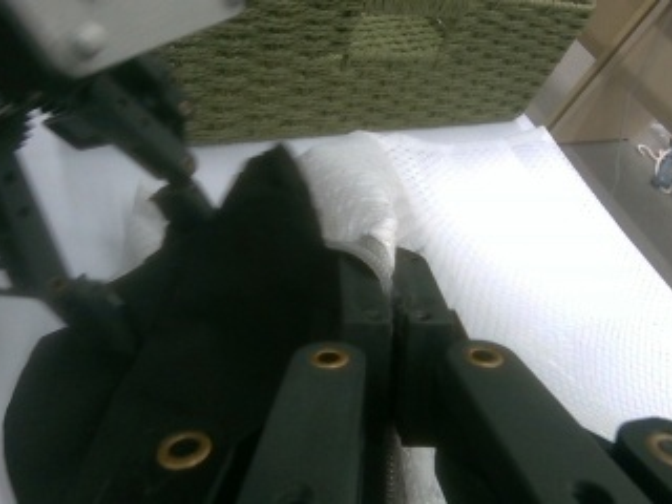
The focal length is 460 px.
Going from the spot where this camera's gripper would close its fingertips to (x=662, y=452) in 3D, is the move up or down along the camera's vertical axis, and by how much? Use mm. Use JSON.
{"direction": "down", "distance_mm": 17}

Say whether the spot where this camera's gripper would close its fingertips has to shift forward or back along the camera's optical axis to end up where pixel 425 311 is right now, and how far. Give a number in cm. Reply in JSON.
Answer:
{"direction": "back", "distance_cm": 2.9}

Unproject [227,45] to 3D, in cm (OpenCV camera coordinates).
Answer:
(-6.6, -12.6, 27.7)

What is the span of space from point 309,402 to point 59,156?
29.6 centimetres

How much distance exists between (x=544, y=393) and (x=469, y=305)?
260mm

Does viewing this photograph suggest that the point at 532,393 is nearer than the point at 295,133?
Yes

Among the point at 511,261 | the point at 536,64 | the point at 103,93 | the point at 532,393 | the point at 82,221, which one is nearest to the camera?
the point at 532,393

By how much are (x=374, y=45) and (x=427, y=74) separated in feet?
0.160

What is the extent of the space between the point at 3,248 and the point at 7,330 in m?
0.114

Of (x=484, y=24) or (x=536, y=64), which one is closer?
(x=484, y=24)

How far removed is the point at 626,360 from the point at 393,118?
257mm

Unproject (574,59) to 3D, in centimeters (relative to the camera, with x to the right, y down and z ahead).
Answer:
(78.8, -63.6, 149.9)

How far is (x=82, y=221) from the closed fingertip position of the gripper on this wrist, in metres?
0.219

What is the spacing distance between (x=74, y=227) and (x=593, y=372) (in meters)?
0.344

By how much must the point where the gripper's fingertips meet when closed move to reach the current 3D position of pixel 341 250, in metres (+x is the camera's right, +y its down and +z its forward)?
(-0.007, -0.007, 0.001)

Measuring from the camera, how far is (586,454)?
5.0cm

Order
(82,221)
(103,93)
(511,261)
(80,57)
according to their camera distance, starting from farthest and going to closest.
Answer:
1. (511,261)
2. (82,221)
3. (103,93)
4. (80,57)

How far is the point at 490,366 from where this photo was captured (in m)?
0.067

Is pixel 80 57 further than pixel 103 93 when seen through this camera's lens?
No

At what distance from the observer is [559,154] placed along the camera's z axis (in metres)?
0.455

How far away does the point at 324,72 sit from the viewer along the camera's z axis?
1.065 feet

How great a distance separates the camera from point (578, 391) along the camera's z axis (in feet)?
0.979

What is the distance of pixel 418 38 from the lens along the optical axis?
364mm

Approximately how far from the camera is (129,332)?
16.3 cm

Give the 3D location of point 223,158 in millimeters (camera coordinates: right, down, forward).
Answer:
(-80, -67, 326)

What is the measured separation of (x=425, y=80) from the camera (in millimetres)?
373

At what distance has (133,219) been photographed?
0.874ft
